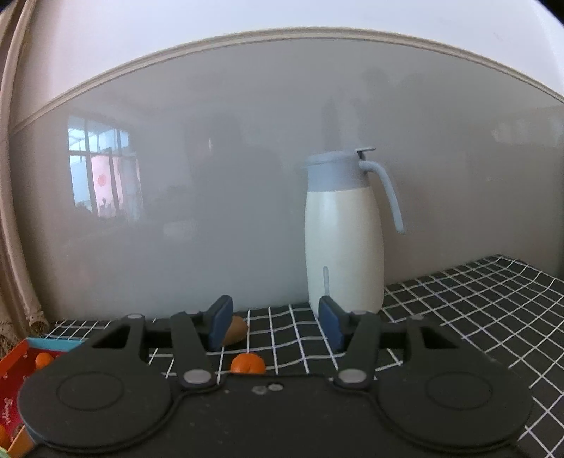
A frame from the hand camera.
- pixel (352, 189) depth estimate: 35 centimeters
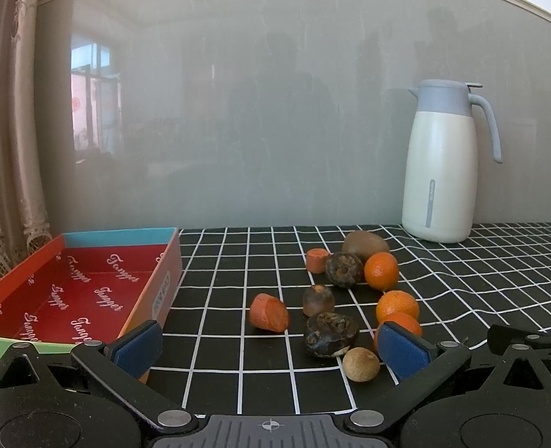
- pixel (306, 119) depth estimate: 56 centimeters
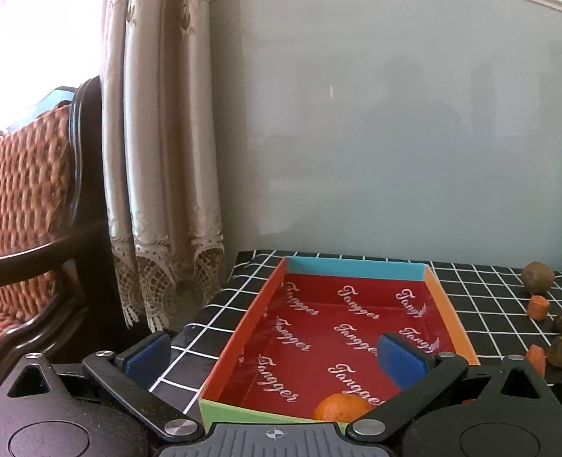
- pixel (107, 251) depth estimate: 56 centimeters
